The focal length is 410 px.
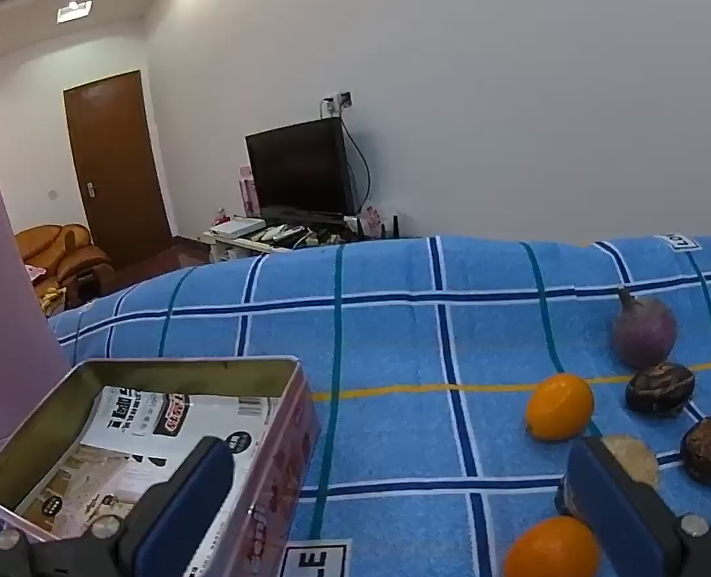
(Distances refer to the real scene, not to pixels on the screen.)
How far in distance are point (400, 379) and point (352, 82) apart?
168.7 centimetres

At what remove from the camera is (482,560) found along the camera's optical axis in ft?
0.45

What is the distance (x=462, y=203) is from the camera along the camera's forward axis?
1469 mm

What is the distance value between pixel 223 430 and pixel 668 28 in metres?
1.32

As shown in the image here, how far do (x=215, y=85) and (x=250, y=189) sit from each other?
0.95m

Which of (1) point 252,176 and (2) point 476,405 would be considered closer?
(2) point 476,405

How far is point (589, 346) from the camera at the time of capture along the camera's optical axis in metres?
0.26

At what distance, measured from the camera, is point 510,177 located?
50.48 inches

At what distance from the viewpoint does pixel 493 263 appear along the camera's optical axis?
30.4 cm

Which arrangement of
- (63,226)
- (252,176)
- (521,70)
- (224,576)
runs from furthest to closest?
1. (63,226)
2. (252,176)
3. (521,70)
4. (224,576)

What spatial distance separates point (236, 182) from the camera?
2.73m

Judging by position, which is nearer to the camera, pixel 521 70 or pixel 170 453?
pixel 170 453

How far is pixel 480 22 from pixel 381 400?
137.5 centimetres

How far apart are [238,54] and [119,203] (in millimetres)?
2352

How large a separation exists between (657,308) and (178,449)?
338 millimetres

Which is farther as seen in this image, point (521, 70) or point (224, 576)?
point (521, 70)

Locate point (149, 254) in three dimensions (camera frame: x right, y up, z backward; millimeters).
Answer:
(-2269, 409, -4024)

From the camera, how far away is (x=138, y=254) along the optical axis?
3938 millimetres

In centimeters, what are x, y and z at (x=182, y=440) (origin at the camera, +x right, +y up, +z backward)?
(-11.9, -9.9, -24.2)

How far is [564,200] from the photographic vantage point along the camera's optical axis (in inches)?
45.66

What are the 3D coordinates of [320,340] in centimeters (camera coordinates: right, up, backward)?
(-2.6, -3.9, -30.2)

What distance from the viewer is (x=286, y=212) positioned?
2107mm

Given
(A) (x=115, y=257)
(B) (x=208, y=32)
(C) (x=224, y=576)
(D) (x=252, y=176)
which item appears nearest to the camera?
(C) (x=224, y=576)
